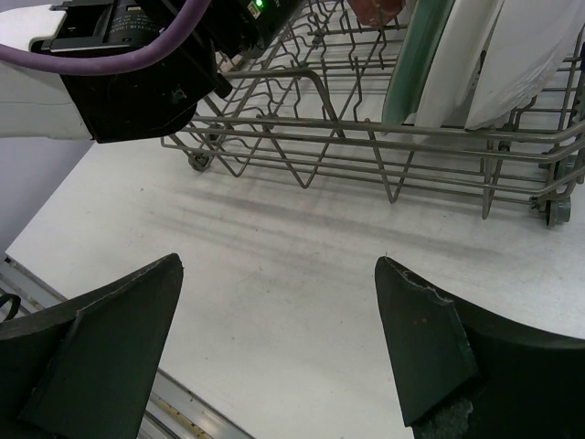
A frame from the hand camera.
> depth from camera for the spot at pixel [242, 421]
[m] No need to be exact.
Roughly 0.35m from the viewpoint.
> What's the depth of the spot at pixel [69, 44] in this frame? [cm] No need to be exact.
I'd say 17cm.
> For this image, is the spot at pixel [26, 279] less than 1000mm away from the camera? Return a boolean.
true
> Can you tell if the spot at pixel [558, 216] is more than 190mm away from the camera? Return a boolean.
true
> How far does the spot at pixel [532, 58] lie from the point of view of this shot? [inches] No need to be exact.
Roughly 8in.
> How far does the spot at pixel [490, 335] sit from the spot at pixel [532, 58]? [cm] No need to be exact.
19cm or so.
